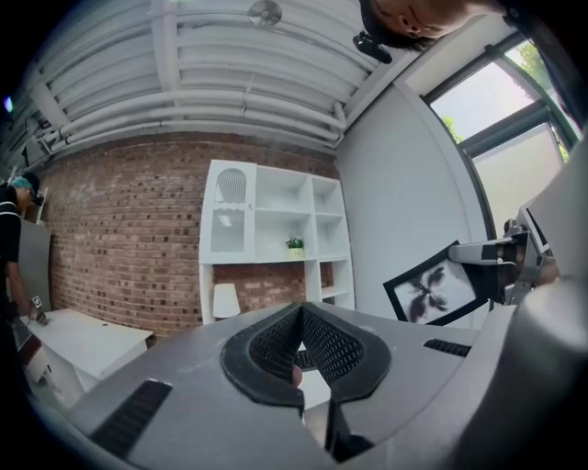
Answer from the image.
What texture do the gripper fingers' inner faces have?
A raised, grid-like texture
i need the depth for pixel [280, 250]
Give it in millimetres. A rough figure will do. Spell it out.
One thousand eighty-one millimetres.
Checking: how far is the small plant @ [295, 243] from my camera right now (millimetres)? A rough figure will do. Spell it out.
One thousand twenty-three millimetres.
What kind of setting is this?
It is an indoor room with a brick wall, white furniture and a large window.
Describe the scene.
A wide fisheye view shows a room with a brick wall, a white shelving unit and a white ceiling with exposed pipes. A gripper with black textured fingers fills the lower part, and a framed picture is held at the right. Parts of two people are visible, one at the left edge and one at the top.
